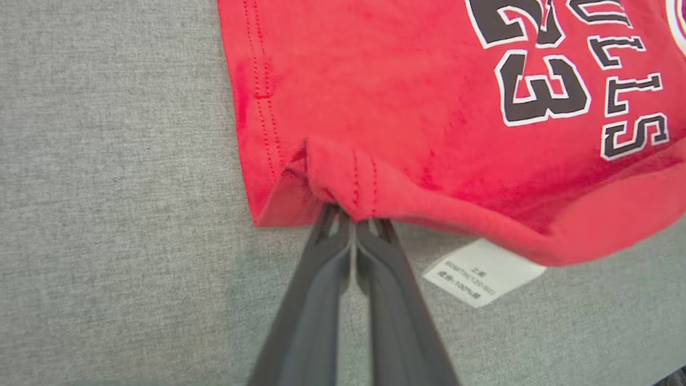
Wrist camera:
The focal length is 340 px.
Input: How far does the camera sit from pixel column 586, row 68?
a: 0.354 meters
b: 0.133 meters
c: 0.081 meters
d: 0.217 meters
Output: d: 0.217 meters
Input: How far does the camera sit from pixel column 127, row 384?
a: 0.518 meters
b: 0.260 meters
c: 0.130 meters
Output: c: 0.130 meters
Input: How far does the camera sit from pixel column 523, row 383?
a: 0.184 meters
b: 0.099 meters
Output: a: 0.184 meters
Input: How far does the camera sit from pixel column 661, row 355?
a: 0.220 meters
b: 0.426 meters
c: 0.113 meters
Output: a: 0.220 meters
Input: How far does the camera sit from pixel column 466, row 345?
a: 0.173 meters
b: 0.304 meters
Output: a: 0.173 meters
